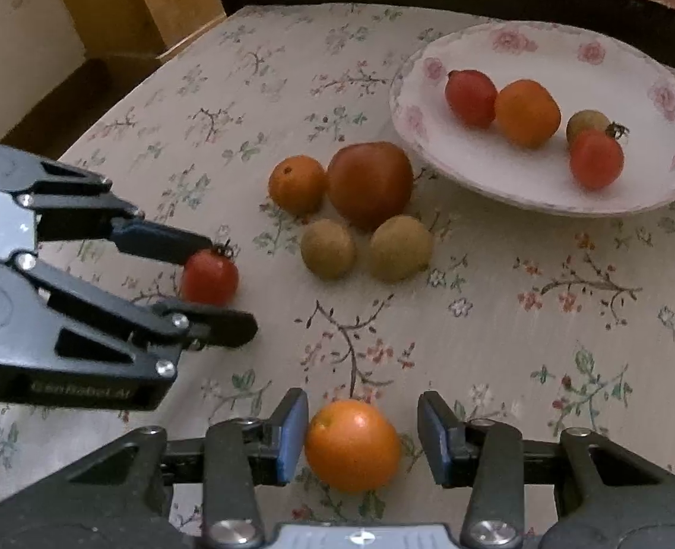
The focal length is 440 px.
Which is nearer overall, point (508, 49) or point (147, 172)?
point (508, 49)

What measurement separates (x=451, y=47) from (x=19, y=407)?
361mm

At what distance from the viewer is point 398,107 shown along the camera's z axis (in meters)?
0.227

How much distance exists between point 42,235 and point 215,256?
0.084 m

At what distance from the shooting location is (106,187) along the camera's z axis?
20.1 cm

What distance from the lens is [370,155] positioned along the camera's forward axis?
7.96 inches

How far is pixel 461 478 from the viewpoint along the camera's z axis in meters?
0.095

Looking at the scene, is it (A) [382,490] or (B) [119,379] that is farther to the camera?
(A) [382,490]

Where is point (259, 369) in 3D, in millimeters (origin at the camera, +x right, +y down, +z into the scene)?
(-36, 43, 197)

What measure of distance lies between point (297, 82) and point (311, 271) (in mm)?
188

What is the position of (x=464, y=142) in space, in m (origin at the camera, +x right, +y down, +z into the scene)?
(0.071, -0.075, 0.235)

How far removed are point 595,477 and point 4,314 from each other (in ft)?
0.503

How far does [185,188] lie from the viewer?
28.2cm

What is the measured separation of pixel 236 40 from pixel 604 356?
424 millimetres

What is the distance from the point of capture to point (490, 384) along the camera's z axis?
16.7 cm

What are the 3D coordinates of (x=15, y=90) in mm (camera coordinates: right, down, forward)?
(-869, -503, 880)

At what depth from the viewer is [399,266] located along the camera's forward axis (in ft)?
0.635

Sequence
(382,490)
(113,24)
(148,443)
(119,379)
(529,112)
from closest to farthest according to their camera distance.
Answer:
(148,443), (119,379), (382,490), (529,112), (113,24)

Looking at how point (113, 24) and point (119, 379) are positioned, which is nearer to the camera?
point (119, 379)

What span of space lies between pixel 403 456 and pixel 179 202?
0.687 feet

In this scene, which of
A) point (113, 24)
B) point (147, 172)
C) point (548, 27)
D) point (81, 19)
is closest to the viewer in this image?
point (548, 27)

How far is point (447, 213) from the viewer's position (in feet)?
0.718

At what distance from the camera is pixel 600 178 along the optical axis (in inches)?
7.21
